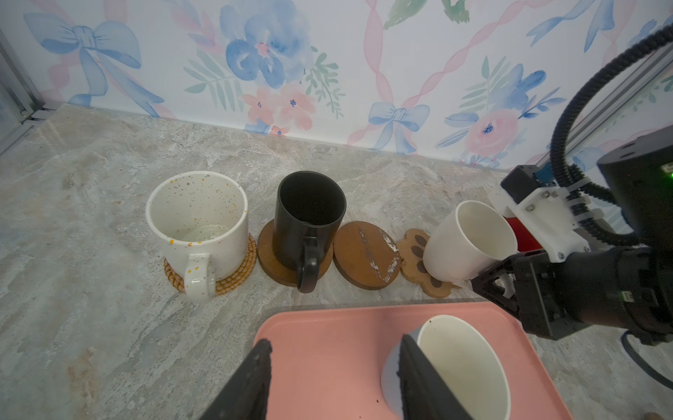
Work out whether point [370, 392] or point [563, 357] is the more distant one. Reply in plain English. -> I'd go with point [563, 357].
If I'm looking through this camera, how far away is the paw-print coaster located at [414, 250]? Reply in plain English. -> 39.3cm or so.
Is point [486, 40] or is point [510, 275] the farther one from the camera? Reply in plain English. -> Looks like point [486, 40].
Please tell me whether the pink tray located at [328, 338] or point [395, 246] is farther from the camera. Reply in plain English. -> Point [395, 246] is more distant.
Range to point [260, 68]? Reply in plain English. -> It's roughly 43.0cm from the lens.
Along the viewing direction, how far away is point [119, 293]? Reply in plain English. -> About 25.9cm from the camera.
Checking: how far is the pink tray located at [328, 338] from the paw-print coaster located at [414, 250]? Reply in plain English. -> It's about 19.8cm.
I need the actual distance from point [395, 246] to point [486, 40], not the on-screen one. Reply in plain English. -> It's about 41.4cm.
